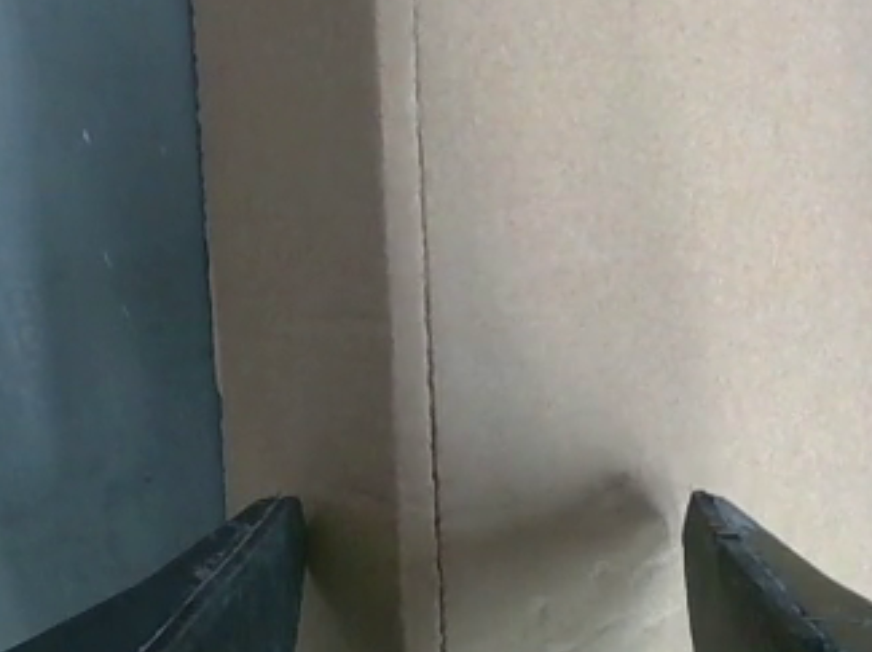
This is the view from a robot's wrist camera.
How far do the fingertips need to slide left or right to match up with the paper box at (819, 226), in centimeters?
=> 5cm right
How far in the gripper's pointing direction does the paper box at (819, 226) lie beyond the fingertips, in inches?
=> approximately 2in
